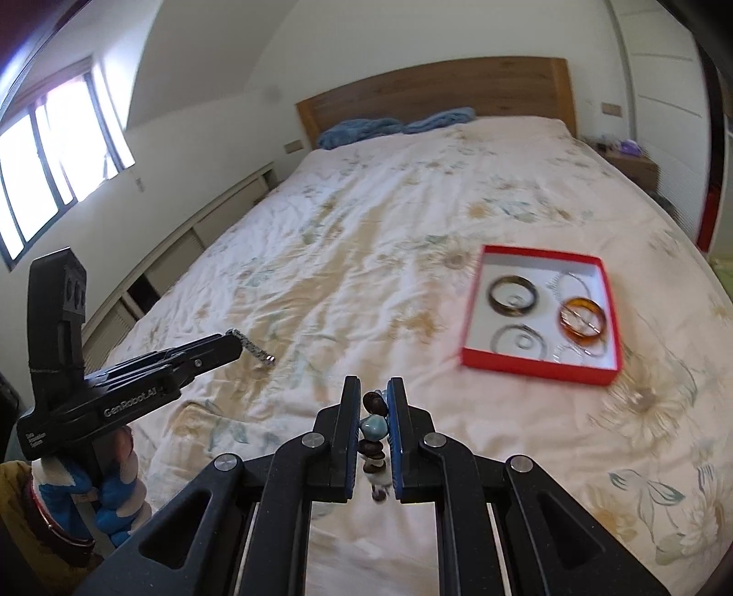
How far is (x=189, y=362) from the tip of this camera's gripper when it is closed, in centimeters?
11.5

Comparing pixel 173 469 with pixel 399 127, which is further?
pixel 399 127

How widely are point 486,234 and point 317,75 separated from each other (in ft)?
6.156

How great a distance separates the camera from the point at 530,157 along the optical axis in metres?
0.827

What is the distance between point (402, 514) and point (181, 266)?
5.869ft

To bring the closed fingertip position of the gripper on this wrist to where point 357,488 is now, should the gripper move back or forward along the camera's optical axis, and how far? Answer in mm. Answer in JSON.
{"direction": "forward", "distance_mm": 126}

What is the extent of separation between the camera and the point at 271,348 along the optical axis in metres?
0.458

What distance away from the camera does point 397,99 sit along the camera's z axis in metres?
1.430

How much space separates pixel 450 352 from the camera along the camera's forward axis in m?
0.357

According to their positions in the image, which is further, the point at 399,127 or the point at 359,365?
the point at 399,127

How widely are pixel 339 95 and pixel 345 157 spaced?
661 millimetres

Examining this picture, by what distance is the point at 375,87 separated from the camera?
1.408m

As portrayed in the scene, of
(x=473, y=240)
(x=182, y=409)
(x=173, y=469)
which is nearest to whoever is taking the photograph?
(x=173, y=469)

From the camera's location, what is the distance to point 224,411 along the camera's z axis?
0.372 metres

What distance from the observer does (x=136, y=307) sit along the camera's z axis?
1.153 meters

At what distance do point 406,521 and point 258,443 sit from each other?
21.4cm

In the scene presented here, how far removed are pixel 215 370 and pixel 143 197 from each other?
4.735 feet

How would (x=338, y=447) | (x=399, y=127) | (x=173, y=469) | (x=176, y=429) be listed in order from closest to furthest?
(x=338, y=447)
(x=173, y=469)
(x=176, y=429)
(x=399, y=127)

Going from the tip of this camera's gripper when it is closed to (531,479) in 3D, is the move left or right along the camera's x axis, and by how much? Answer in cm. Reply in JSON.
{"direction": "right", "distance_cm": 3.7}

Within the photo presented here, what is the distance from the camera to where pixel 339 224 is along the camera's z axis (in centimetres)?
74.6

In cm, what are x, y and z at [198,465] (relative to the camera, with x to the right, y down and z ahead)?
(-24.7, 21.5, 30.0)

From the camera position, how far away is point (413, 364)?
361 mm

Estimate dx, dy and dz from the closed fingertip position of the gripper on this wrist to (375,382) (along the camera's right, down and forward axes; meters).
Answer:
(0.002, 0.054, 0.229)

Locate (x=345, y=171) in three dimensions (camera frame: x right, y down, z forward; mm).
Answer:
(-131, -659, 1203)

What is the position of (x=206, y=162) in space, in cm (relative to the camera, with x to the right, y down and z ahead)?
(-113.1, -101.6, 147.9)

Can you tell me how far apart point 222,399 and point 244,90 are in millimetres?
2419

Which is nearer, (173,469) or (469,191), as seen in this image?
(173,469)
